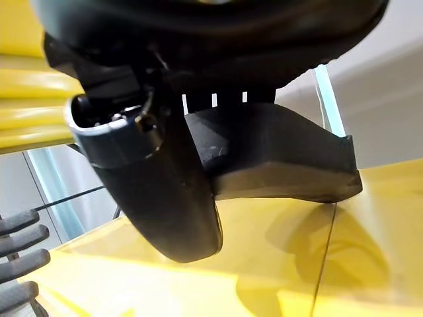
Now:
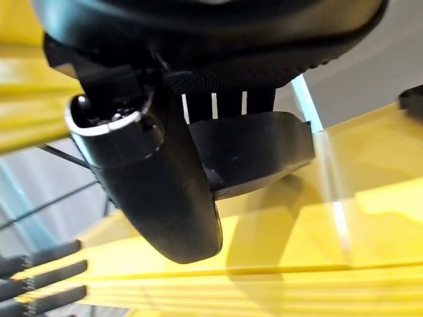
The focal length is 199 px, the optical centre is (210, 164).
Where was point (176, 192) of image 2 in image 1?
on the gripper
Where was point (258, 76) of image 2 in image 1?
on the gripper
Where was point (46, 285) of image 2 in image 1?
out of view
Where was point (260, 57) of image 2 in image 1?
on the gripper
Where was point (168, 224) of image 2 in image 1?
on the gripper
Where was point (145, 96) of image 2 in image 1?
on the gripper
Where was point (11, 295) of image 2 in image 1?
out of view
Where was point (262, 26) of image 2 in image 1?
on the gripper
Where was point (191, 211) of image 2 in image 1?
on the gripper
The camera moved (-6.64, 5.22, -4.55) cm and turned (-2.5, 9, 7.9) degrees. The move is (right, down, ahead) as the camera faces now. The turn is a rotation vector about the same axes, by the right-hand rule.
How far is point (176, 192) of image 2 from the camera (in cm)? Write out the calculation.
Match in image 1: it moves with the camera, so can't triangulate
Depth by eye ~ 6.5 cm
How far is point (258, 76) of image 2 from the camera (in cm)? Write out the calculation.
Match in image 1: it moves with the camera, so can't triangulate
Depth by eye ~ 6.2 cm
